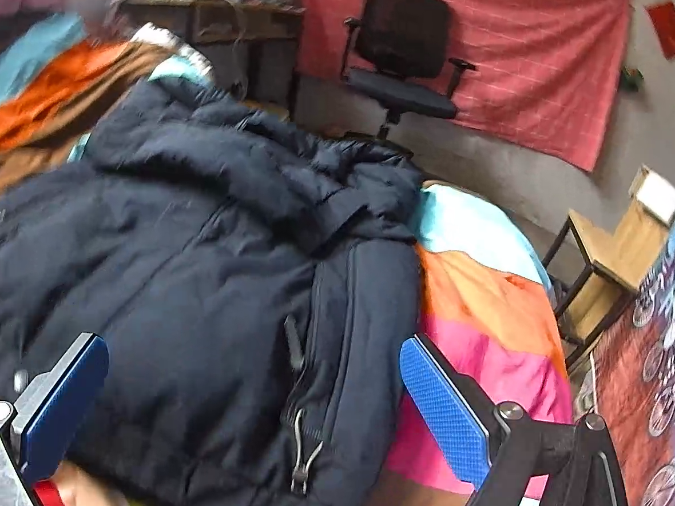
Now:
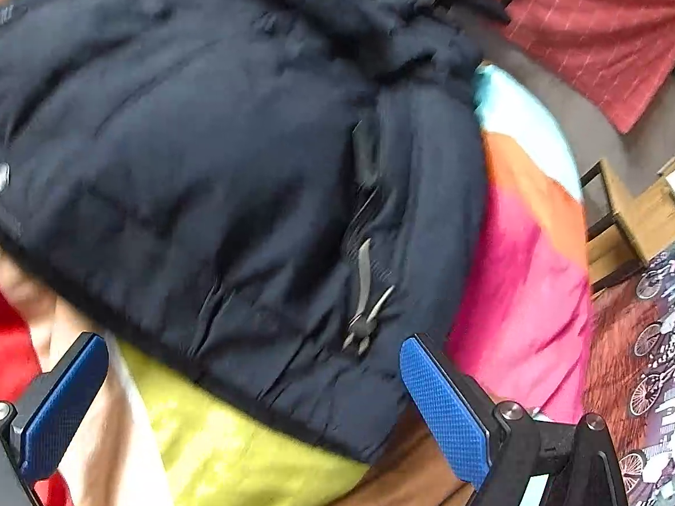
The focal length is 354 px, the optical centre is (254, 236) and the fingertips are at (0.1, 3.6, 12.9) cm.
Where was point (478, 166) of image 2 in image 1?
[407, 314]
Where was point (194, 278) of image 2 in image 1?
[172, 458]
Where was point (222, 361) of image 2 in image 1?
out of view
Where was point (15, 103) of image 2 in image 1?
[22, 317]
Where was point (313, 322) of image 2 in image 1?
[263, 476]
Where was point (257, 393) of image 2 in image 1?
out of view
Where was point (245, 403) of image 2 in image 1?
out of view
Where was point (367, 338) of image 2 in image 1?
[305, 483]
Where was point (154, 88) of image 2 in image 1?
[128, 312]
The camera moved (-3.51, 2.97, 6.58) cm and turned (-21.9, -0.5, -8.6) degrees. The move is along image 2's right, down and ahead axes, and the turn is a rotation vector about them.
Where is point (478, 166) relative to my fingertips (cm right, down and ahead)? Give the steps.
Match in image 1: (407, 314)
Lens distortion: too large to triangulate
Depth ≈ 21.5 cm
Right of the camera ≈ 16.2 cm
Down from the camera ≈ -5.1 cm
Offset = (right, down, depth) − fingertips = (16.2, -5.1, 21.5) − (0.1, 3.6, 12.9) = (16.1, -8.7, 8.6) cm
Would the fingertips close on that exact spot? no
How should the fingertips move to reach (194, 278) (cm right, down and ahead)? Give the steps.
Match in image 1: (172, 458)
Lens distortion: too large to triangulate
Depth ≈ 13.8 cm
Right of the camera = (x − centre x) × depth ÷ focal length = (194 − 254) × 13.8 ÷ 354 = -2.3 cm
Down from the camera = (y − centre y) × depth ÷ focal length = (278 − 236) × 13.8 ÷ 354 = 1.6 cm
Offset = (right, down, depth) − fingertips = (-2.3, 1.6, 13.8) − (0.1, 3.6, 12.9) = (-2.4, -2.0, 0.9) cm
Would the fingertips close on that exact spot? maybe
